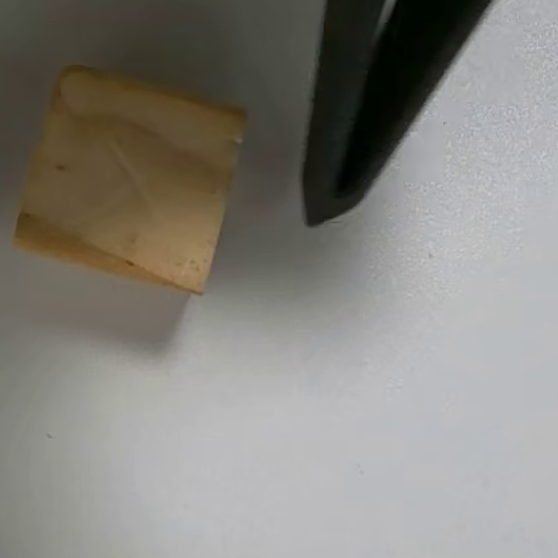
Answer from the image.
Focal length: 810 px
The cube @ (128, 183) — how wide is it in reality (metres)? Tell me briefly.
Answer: The cube @ (128, 183) is roughly 0.026 meters across.
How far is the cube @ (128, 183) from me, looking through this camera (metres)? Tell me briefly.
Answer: The scene depth at the cube @ (128, 183) is 0.104 meters.
